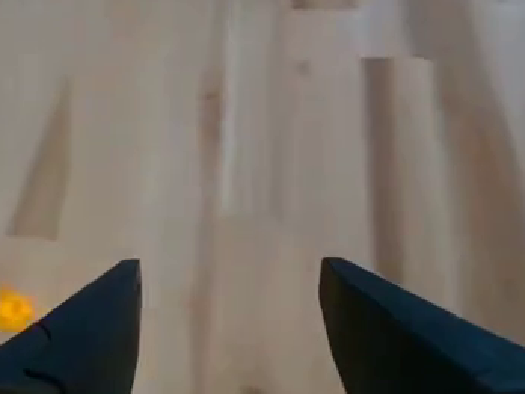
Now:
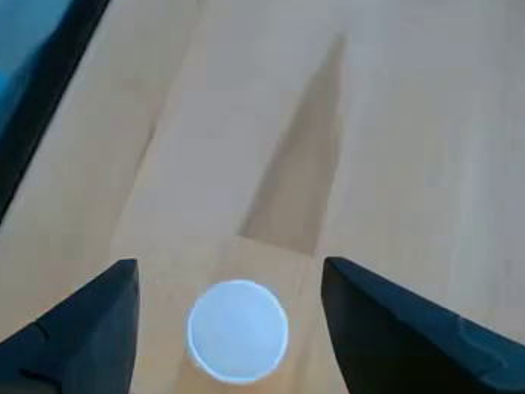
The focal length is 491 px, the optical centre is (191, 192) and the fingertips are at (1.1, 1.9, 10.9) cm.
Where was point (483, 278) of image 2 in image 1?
[161, 230]
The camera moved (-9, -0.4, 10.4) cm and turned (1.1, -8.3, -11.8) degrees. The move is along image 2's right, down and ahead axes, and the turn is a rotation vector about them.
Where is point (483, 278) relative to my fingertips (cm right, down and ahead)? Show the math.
Match in image 1: (161, 230)
Lens distortion: small
With the camera's turn undone = (161, 230) rotated by (-1.1, 8.3, 11.8) degrees = (224, 240)
Parallax in x = 224 - 483 = -259 px
Pixels from centre = 224 - 191 = 33 px
Depth = (focal length × move right - pixels from centre × move ahead) / parallax = (491 × (-9) - 33 × 10.4) / (-259) = (-4419 - 343.2) / (-259) = -4762.2 / (-259) = 18.4 cm
Right of the camera = (x - centre x) × depth / focal length = (483 - 191) × 18.4 / 491 = 10.9 cm
Down from the camera = (y - centre y) × depth / focal length = (278 - 192) × 18.4 / 491 = 3.2 cm
From the fingertips = (right, down, depth) - fingertips = (10.9, 3.2, 18.4) - (1.1, 1.9, 10.9) = (9.8, 1.3, 7.5) cm
Would closing now pinch that exact spot? no
